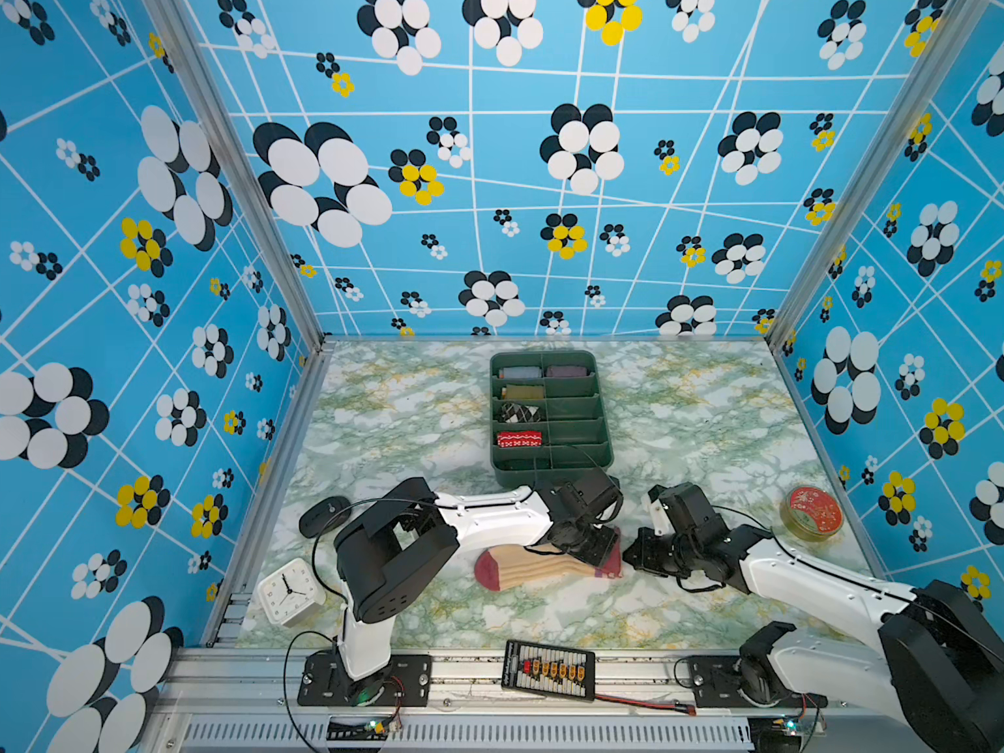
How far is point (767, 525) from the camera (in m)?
0.915
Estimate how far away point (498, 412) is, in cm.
102.4
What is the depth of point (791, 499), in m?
0.911
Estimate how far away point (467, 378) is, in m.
1.150
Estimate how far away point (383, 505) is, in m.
0.505
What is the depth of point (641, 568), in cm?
76.7
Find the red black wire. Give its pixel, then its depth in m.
(609, 699), 0.730 m
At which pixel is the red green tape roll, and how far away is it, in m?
(815, 509), 0.895 m
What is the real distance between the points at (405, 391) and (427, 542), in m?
0.687
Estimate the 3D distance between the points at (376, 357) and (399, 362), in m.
0.063
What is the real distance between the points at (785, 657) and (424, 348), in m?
0.933
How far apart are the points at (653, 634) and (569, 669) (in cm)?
15.8
